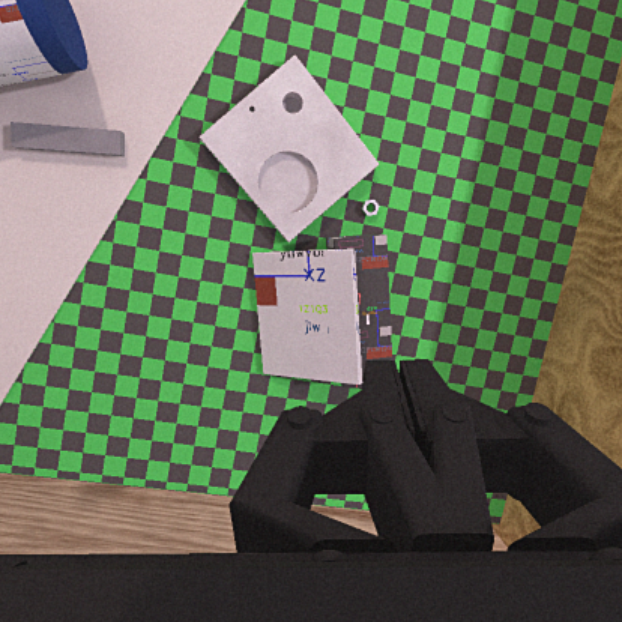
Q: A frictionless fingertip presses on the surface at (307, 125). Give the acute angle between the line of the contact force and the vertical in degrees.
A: 0
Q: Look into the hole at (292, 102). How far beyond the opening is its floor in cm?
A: 1.4
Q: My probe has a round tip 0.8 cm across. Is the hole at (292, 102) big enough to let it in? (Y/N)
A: Y
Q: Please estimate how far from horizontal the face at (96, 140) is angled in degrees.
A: 0
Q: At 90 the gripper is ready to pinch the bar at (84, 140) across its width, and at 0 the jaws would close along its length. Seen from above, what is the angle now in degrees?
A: 5
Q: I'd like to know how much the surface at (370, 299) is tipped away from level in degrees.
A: 0
